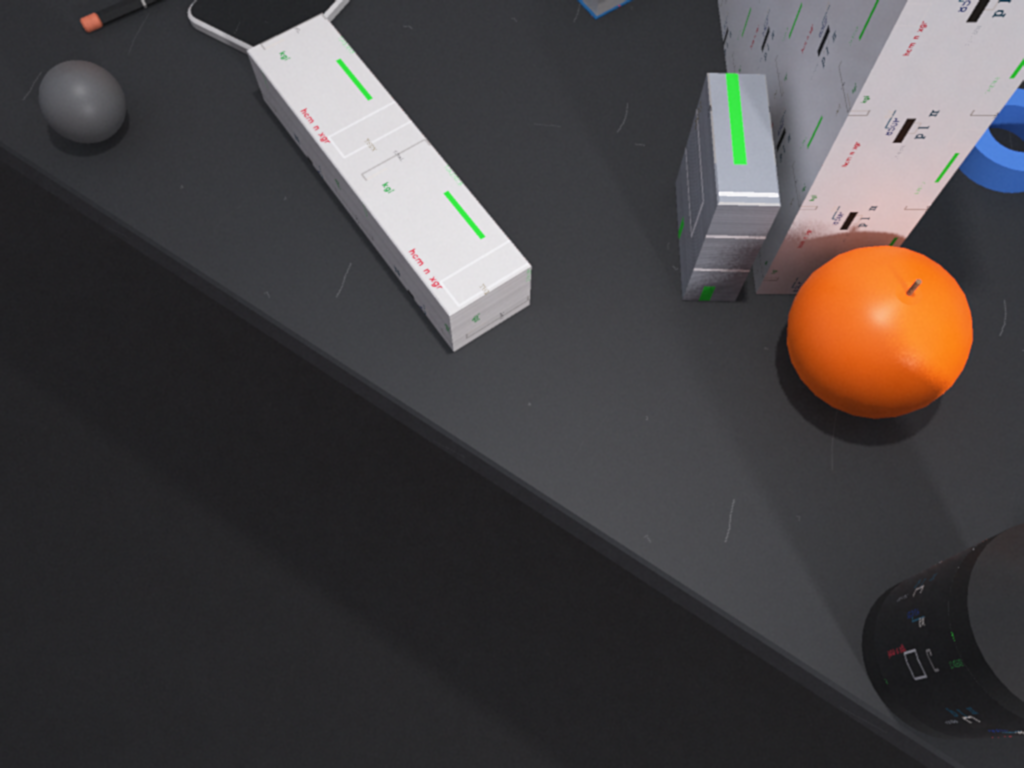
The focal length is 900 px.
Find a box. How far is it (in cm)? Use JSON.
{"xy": [726, 186], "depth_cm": 39.0}
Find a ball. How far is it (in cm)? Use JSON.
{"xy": [82, 101], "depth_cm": 46.8}
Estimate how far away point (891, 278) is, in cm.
38.8
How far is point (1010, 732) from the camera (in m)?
0.329
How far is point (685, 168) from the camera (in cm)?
46.5
